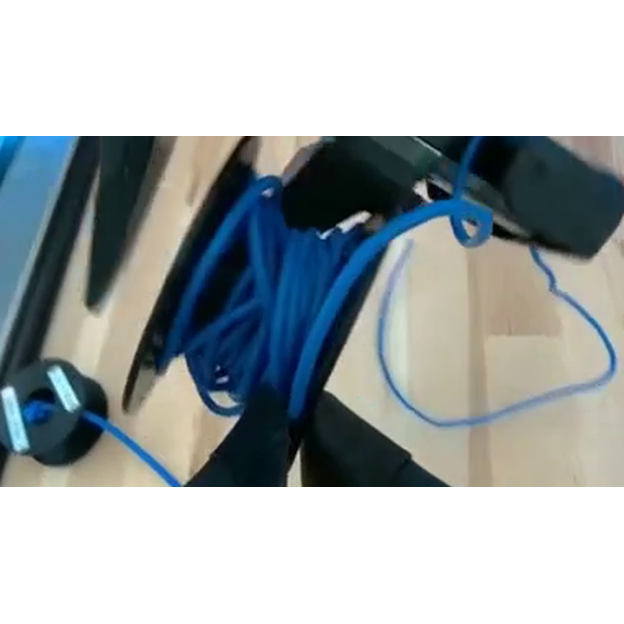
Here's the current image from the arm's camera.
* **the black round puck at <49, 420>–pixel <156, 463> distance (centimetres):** 8
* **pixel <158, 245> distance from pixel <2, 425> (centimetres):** 18
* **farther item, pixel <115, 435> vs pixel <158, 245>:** pixel <158, 245>
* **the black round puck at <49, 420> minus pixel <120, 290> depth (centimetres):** -9
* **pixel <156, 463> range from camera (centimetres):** 33
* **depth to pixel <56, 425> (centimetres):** 32
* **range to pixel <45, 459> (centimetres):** 33
